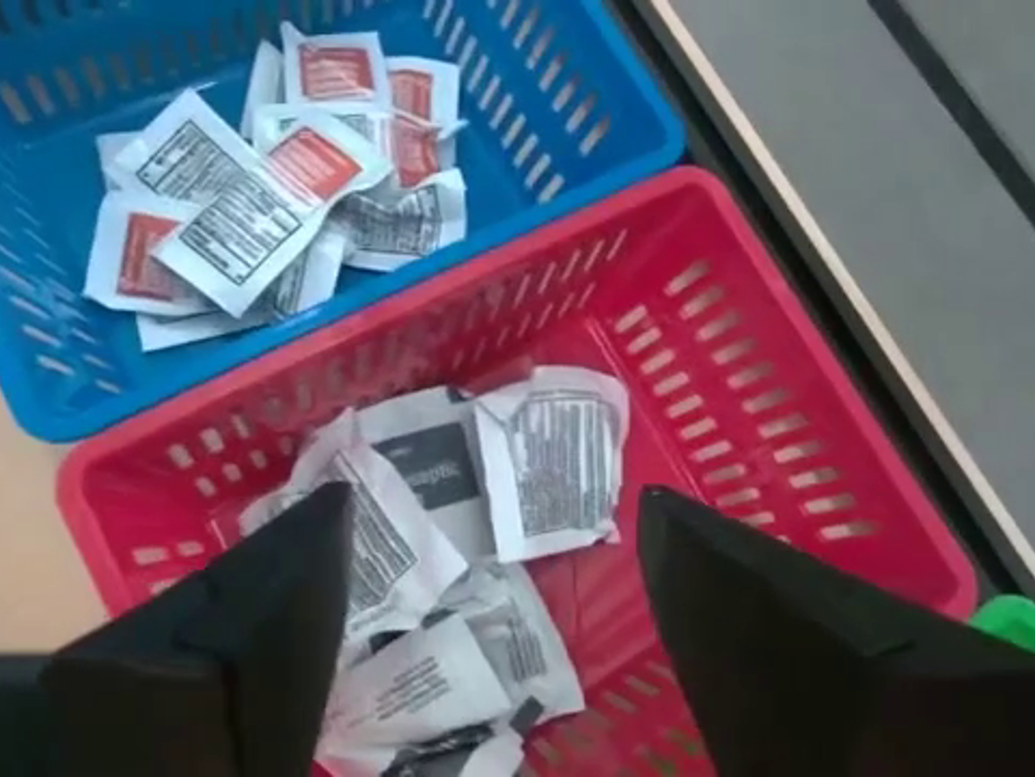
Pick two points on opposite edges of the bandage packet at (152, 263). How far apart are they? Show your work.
Physical span ~ 3.0 cm
Opposite edges: (147, 311), (160, 200)
Apparent span = sqrt((160 - 147)**2 + (311 - 200)**2) = 112 px
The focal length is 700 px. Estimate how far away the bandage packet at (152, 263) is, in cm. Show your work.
Distance = focal length * physical span / apparent span = 700 * 3.0 / 112 = 18.8 cm
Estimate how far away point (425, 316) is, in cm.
14.8
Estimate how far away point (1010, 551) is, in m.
0.198
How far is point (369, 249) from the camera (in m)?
0.191
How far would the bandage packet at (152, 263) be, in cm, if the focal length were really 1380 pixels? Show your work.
Distance = focal length * physical span / apparent span = 1380 * 3.0 / 112 = 37.0 cm
